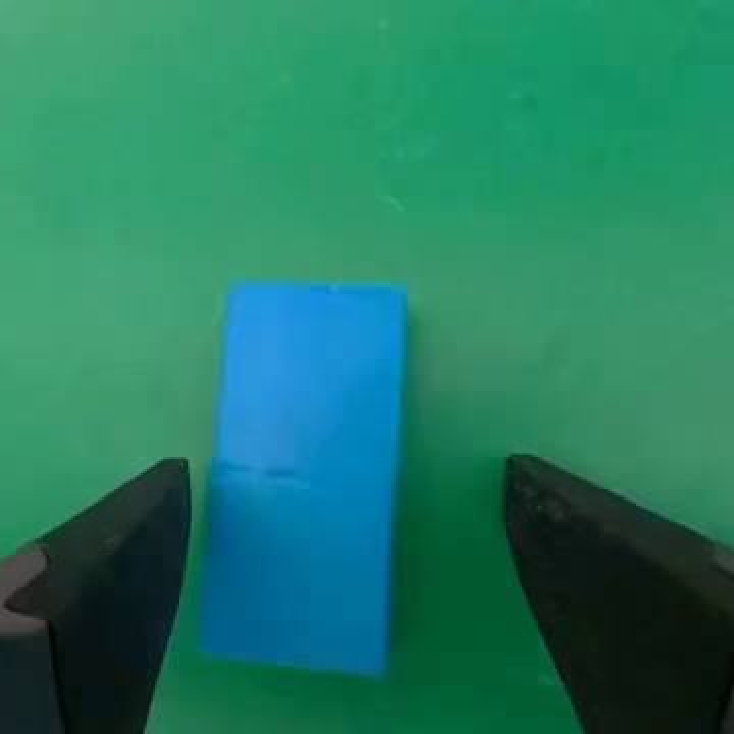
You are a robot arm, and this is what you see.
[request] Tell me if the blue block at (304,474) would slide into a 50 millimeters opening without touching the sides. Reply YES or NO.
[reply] YES
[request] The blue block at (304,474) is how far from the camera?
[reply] It's roughly 10.3 centimeters from the lens.
